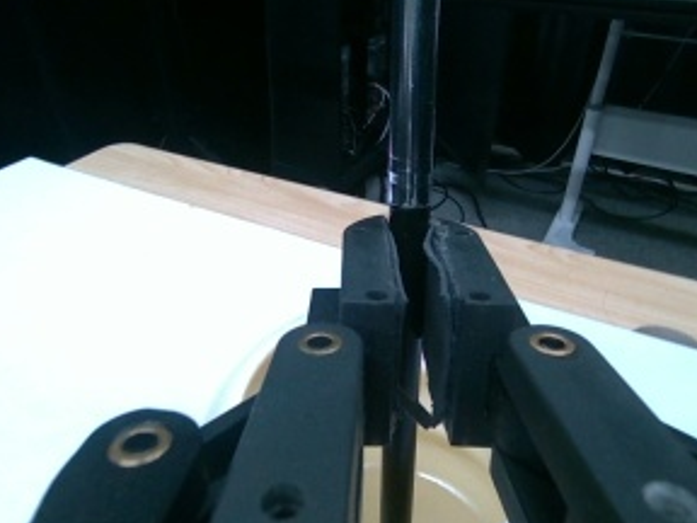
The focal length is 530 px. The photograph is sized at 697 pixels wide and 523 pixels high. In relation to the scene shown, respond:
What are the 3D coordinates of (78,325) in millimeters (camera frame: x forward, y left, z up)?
(311, 158, -37)

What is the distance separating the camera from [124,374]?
0.918 feet

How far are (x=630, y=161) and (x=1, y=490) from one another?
1.590m

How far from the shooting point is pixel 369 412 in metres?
0.085

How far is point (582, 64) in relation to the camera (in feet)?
5.088

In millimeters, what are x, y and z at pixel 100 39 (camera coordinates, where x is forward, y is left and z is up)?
(1254, 591, 529)

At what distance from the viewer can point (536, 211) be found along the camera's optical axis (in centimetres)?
172.5

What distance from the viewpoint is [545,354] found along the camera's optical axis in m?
0.071

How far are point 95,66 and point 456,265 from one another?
4.641 feet

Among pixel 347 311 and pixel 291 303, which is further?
pixel 291 303

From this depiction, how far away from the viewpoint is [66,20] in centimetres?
117.7

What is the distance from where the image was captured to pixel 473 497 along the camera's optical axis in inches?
8.73

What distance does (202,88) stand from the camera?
1.461 meters

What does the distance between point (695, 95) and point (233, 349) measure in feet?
4.793

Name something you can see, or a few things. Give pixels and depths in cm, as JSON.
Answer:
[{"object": "thin black pen", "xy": [410, 107], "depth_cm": 9.8}, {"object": "holder", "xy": [434, 495], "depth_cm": 22.4}]

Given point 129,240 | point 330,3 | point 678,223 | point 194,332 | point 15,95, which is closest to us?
point 194,332

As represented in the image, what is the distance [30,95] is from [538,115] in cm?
143.3

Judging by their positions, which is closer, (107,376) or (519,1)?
(107,376)
